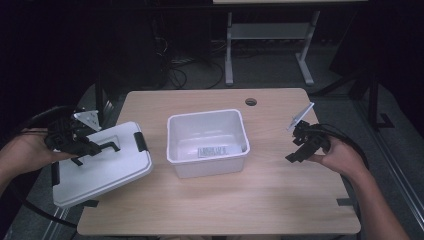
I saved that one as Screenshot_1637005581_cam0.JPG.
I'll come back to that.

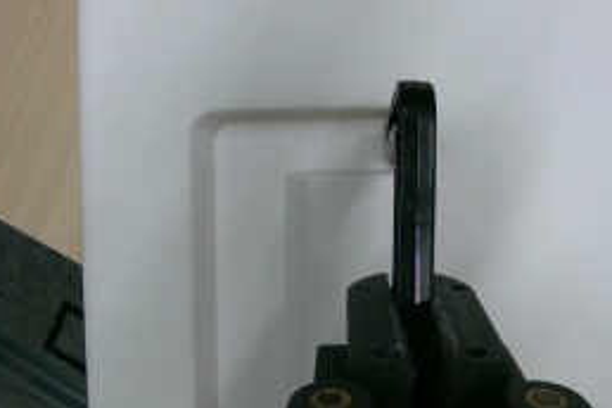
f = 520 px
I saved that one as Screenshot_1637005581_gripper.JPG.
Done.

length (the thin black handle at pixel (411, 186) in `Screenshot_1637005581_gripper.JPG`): 4.2 centimeters.
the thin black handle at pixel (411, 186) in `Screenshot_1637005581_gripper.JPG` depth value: 9.4 centimeters.
